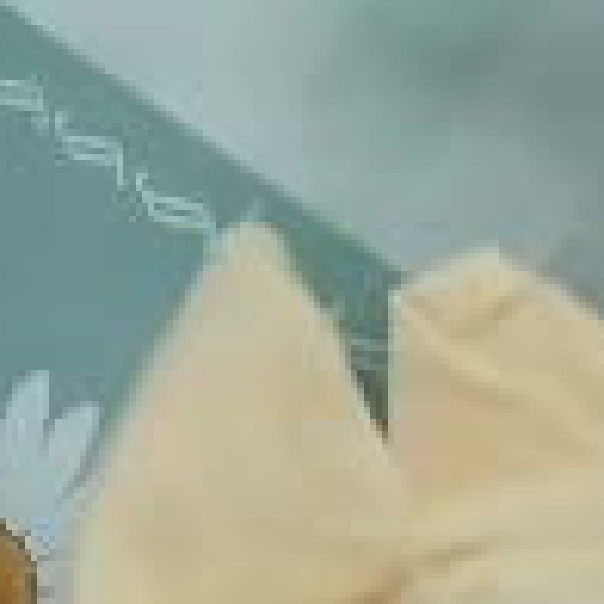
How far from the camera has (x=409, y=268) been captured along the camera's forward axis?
330mm

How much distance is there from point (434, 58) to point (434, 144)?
2.0cm

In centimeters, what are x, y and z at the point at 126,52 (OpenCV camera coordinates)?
(-4.7, -6.6, 38.3)

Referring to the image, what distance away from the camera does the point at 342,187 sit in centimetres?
34.3

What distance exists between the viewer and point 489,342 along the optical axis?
302 mm

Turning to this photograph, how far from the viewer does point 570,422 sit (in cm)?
29.1

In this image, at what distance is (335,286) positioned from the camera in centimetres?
33.6

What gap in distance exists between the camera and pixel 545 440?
0.953 ft

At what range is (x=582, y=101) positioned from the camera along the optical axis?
32.1 centimetres

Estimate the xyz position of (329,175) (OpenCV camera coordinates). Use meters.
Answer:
(0.006, -0.030, 0.345)

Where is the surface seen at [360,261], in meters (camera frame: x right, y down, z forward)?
(0.013, -0.009, 0.335)

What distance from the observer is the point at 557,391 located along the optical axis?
0.294m

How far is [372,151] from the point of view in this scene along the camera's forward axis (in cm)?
34.1

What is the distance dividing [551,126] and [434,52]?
0.114 feet
